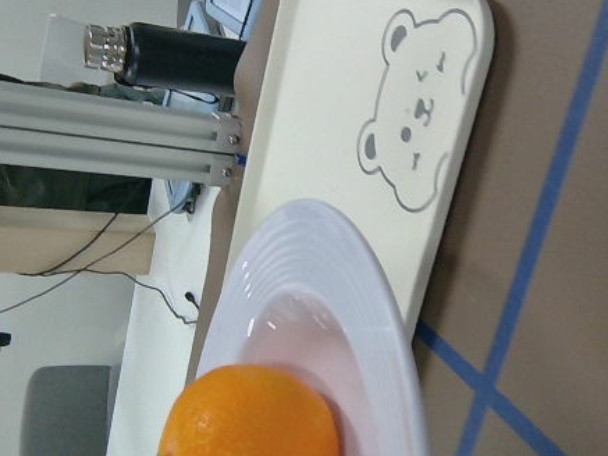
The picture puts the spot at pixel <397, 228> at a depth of 38 cm.
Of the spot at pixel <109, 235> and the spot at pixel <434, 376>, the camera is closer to the spot at pixel <434, 376>.
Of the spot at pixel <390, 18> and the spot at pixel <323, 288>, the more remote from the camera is the spot at pixel <390, 18>.
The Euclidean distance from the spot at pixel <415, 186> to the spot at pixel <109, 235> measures 103 cm.
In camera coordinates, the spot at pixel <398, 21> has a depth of 39 cm.
